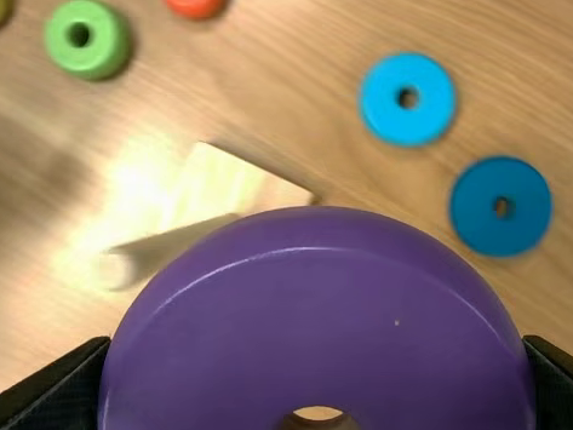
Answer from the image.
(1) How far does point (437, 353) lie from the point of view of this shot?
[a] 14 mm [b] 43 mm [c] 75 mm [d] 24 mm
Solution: c
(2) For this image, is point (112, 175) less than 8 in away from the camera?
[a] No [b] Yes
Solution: a
